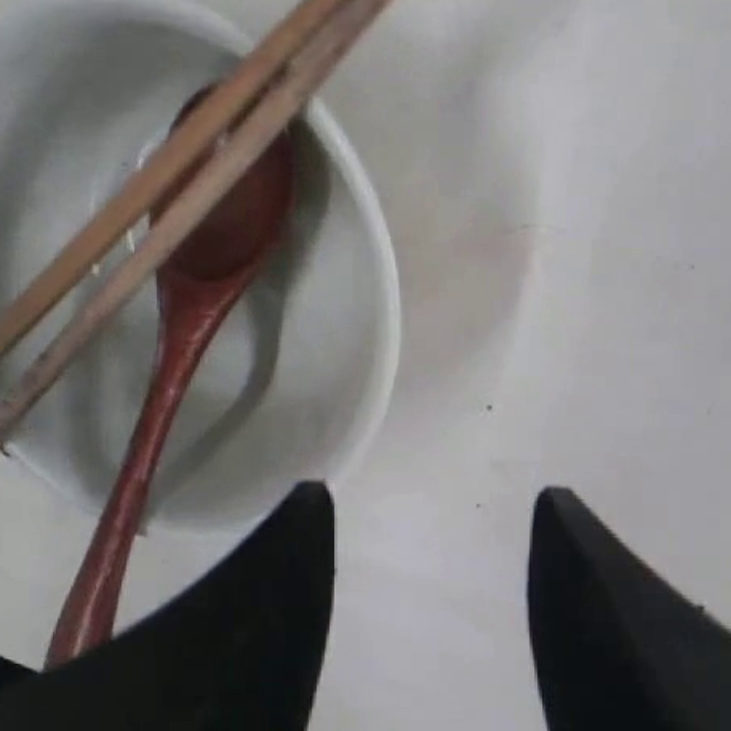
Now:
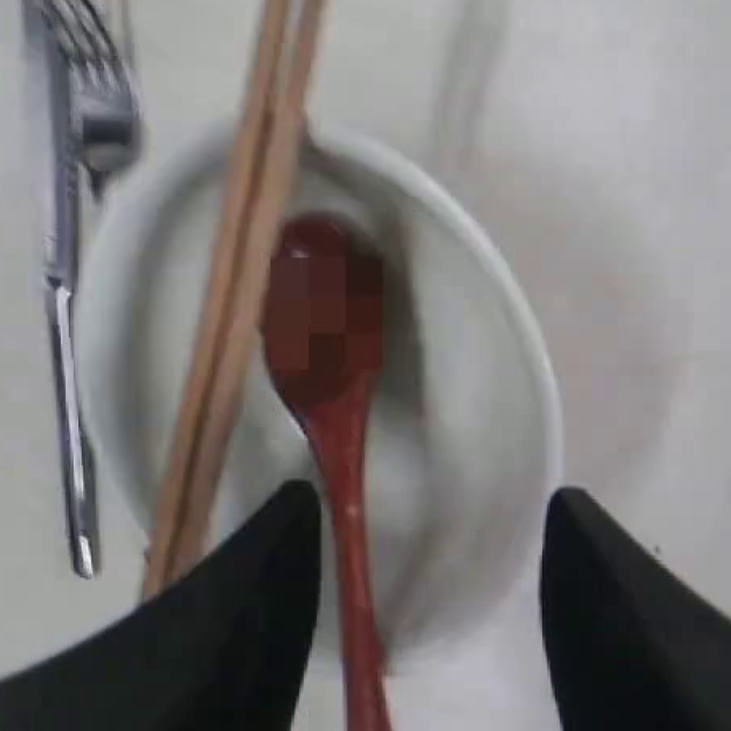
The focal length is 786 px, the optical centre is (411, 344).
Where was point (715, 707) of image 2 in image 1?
on the gripper
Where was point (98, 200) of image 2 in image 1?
out of view
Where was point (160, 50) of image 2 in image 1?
out of view
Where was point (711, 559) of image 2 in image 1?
[541, 423]
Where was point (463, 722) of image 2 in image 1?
hidden
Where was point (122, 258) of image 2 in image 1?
out of view
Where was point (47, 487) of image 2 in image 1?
out of view
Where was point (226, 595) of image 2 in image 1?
on the gripper
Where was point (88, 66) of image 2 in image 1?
out of view
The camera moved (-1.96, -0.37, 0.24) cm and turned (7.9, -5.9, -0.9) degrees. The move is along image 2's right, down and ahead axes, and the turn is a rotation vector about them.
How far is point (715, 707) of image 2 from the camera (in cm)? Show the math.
In image 1: it moves with the camera, so can't triangulate
Depth ≈ 6.3 cm
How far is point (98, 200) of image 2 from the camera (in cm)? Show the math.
In image 1: out of view, so can't triangulate
Depth ≈ 26.0 cm
